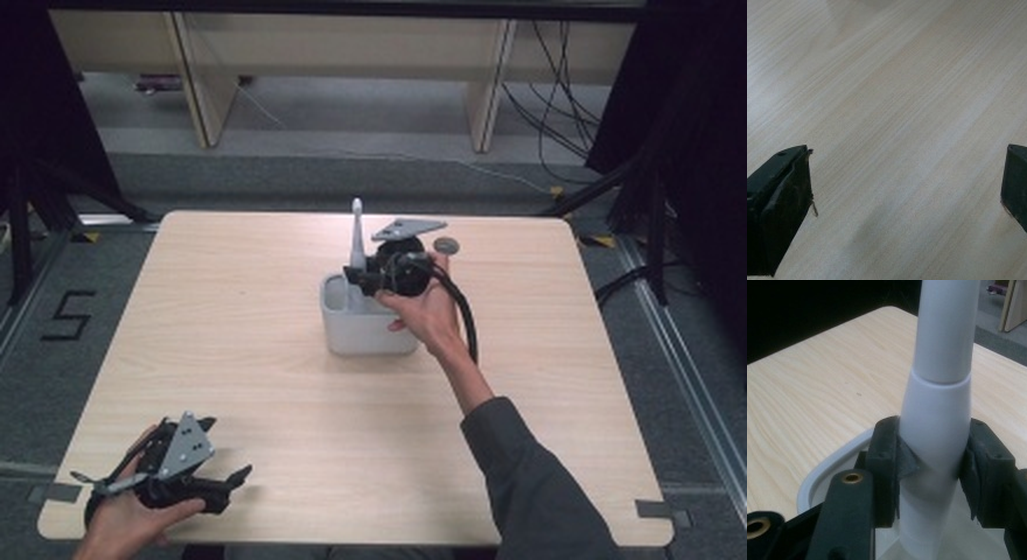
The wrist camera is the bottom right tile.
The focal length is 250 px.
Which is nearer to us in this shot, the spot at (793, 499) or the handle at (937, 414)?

handle at (937, 414)

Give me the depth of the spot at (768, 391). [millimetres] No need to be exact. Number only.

359

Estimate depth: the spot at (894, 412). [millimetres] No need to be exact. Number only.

305

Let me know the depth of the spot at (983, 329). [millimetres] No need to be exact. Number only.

1663

